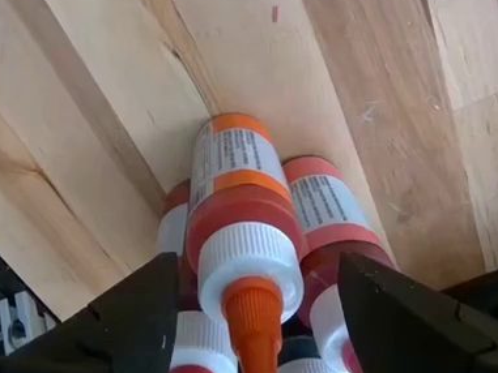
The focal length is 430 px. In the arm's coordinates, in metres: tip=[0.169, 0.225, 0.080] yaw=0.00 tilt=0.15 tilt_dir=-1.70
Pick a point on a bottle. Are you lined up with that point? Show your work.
Bottle: at (246, 240)
Going straight down, the gripper lands at: (267, 267)
Offset right in the image ≈ -0.006 m
Offset up in the image ≈ 0.010 m
Image right, in the arm's axes = (cos(yaw), sin(yaw)) = (cos(0.00), sin(0.00)) = (1.000, 0.000)
Image up, in the arm's axes = (-sin(yaw), cos(yaw)) = (0.000, 1.000)
Move = offset right × image right + offset up × image up = -0.006 × (1.000, 0.000) + 0.010 × (0.000, 1.000) = (-0.006, 0.010) m
Goal = tip + move = (0.169, 0.225) + (-0.006, 0.010) = (0.163, 0.235) m
Length of the move = √((-0.006)² + 0.010²) = 0.012 m
Lined up (within 0.02 m)? 0.012 < 0.02, so yes
